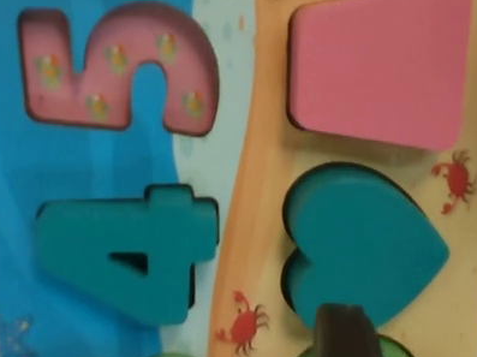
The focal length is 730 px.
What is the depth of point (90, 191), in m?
0.159
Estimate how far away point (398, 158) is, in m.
0.160
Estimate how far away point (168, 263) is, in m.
0.157
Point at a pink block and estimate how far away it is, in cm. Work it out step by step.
Location: (382, 65)
Opposite edges: (288, 51), (466, 66)
Size in pixels = √((466 − 288)² + (66 − 51)²) = 179 px
Real size ≈ 3.6 cm
Depth = focal length × real size ÷ size in pixels = 730 × 3.6 ÷ 179 = 14.7 cm
